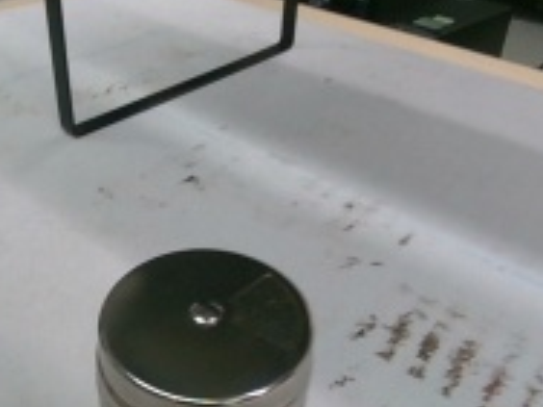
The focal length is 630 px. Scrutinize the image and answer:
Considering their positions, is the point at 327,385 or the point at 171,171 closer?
the point at 327,385

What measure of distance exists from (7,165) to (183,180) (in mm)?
88

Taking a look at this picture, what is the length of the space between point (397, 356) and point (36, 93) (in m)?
0.27

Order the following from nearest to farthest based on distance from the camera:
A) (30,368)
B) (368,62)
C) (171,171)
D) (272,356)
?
(272,356) < (30,368) < (171,171) < (368,62)

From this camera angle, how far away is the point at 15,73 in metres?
0.40

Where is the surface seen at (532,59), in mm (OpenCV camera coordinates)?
(974, -544, 2429)

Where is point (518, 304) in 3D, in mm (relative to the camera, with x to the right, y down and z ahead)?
(92, 38, 247)

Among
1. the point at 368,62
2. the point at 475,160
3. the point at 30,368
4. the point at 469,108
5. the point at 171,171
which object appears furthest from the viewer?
the point at 368,62

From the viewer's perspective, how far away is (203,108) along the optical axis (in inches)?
14.62

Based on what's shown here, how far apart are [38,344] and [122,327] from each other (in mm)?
112

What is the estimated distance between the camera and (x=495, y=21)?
5.739 ft

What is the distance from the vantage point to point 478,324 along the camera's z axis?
236 mm

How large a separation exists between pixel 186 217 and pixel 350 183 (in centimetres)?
8.6

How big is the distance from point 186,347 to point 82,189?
0.643 feet

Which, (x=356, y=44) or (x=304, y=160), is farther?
(x=356, y=44)

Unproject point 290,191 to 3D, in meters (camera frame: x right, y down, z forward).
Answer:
(0.008, -0.006, 0.301)

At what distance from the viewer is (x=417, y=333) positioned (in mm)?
229

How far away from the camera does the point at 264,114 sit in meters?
0.37

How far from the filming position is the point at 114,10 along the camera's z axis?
0.52m

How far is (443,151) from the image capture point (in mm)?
345

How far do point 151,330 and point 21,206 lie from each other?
0.19 meters

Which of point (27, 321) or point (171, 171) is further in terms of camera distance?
point (171, 171)

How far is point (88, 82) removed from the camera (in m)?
0.39
